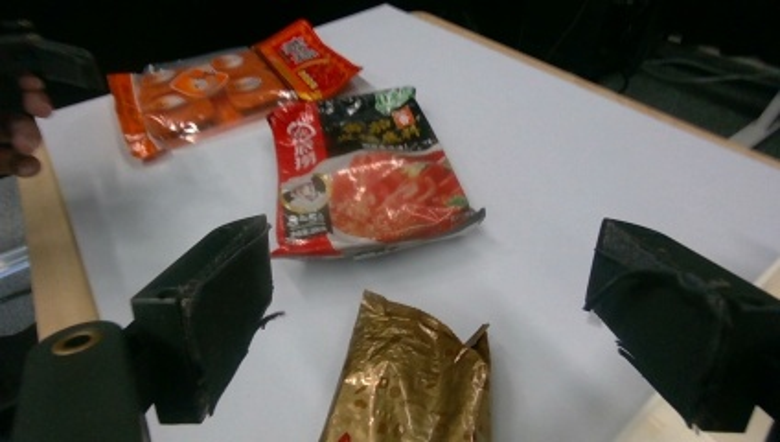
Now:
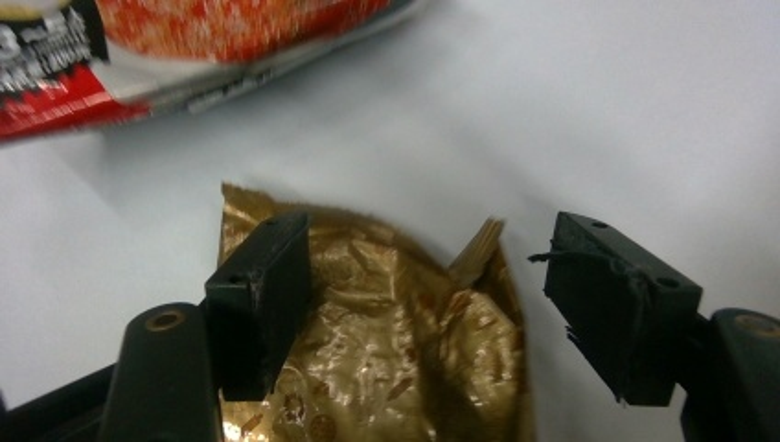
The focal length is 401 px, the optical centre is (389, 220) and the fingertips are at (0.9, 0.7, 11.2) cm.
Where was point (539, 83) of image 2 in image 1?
[523, 276]
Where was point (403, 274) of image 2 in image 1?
[440, 341]
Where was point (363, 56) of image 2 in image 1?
[435, 250]
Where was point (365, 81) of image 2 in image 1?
[435, 262]
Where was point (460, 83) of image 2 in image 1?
[482, 270]
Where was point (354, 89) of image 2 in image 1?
[429, 264]
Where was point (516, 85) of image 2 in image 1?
[511, 275]
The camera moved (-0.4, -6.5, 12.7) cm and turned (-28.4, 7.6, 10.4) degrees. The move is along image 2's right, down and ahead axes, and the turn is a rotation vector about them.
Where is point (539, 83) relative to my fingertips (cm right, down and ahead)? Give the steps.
Same point in image 1: (523, 276)
Lens distortion: small
Corrected for the turn = (523, 276) rotated by (28.4, -7.6, -10.4) degrees = (462, 51)
Parallax in x = 462 − 539 = -77 px
Pixels from centre = 462 − 389 = 73 px
Depth = (focal length × move right − pixels from centre × move ahead) ÷ parallax = (401 × (-0.4) − 73 × 12.7) ÷ (-77) = (-160.4 − 927.1) ÷ (-77) = -1087.5 ÷ (-77) = 14.1 cm
Right of the camera = (x − centre x) × depth ÷ focal length = (539 − 389) × 14.1 ÷ 401 = 5.3 cm
Down from the camera = (y − centre y) × depth ÷ focal length = (83 − 220) × 14.1 ÷ 401 = -4.8 cm
From the fingertips = (right, down, depth) − fingertips = (5.3, -4.8, 14.1) − (0.9, 0.7, 11.2) = (4.4, -5.5, 2.9) cm
Would the fingertips close on that exact spot? no
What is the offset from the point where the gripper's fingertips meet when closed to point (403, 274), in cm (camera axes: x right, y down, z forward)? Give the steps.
Same point in image 1: (440, 341)
Lens distortion: small
Corrected for the turn = (440, 341) rotated by (28.4, -7.6, -10.4) degrees = (388, 132)
Parallax in y = 132 − 274 = -142 px
Pixels from centre = 132 − 220 = -88 px
Depth = (focal length × move down − pixels from centre × move ahead) ÷ parallax = (401 × (-6.5) − (-88) × 12.7) ÷ (-142) = (-2606.5 − (-1117.6)) ÷ (-142) = -1488.9 ÷ (-142) = 10.5 cm
Right of the camera = (x − centre x) × depth ÷ focal length = (403 − 389) × 10.5 ÷ 401 = 0.4 cm
Down from the camera = (y − centre y) × depth ÷ focal length = (274 − 220) × 10.5 ÷ 401 = 1.4 cm
From the fingertips = (right, down, depth) − fingertips = (0.4, 1.4, 10.5) − (0.9, 0.7, 11.2) = (-0.5, 0.7, -0.7) cm
Would the fingertips close on that exact spot? yes
